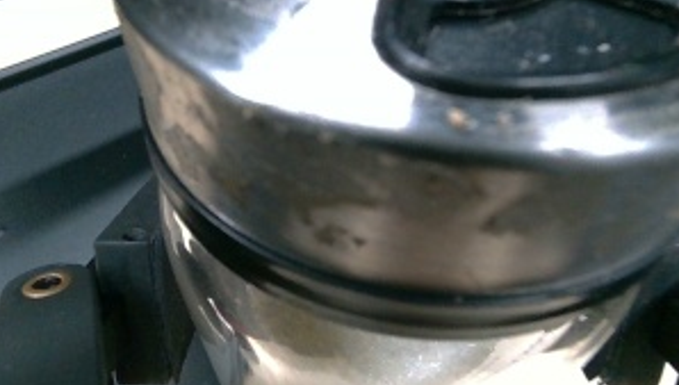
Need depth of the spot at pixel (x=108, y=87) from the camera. 9.3 inches
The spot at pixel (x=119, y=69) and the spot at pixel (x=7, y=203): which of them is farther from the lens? the spot at pixel (x=119, y=69)
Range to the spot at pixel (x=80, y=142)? 8.5 inches
